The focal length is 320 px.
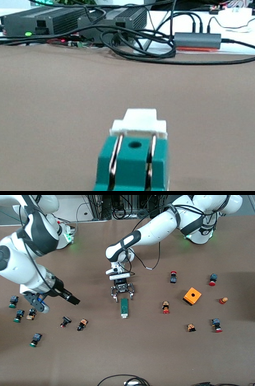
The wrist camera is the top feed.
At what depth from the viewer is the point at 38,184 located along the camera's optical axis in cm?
24.5

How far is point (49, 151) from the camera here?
29.1cm

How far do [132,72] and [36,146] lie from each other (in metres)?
0.244

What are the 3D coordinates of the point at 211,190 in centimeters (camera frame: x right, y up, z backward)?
(6.3, -7.1, -23.3)

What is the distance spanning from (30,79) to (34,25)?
28.9 centimetres

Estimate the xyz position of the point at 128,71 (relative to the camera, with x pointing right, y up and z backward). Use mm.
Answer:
(2, 38, -513)

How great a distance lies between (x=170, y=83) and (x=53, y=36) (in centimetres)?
30.5

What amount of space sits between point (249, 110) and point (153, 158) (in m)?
0.216

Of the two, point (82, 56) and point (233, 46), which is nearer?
point (82, 56)

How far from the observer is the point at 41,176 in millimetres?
255

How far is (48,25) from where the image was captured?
722mm

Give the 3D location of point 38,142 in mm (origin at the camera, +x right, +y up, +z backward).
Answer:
(-86, -46, -306)

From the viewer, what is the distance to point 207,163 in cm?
26.6

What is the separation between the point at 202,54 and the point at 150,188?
1.467ft

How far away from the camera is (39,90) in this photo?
1.442 ft

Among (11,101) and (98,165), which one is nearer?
(98,165)

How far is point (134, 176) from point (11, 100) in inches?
10.57

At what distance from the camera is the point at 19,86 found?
0.451m

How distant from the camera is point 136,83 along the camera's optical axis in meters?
0.458

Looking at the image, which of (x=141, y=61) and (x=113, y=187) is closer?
(x=113, y=187)

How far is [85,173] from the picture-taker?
0.258 metres

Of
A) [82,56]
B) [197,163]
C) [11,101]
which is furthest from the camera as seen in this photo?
[82,56]

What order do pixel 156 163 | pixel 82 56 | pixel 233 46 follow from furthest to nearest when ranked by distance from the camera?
pixel 233 46 → pixel 82 56 → pixel 156 163
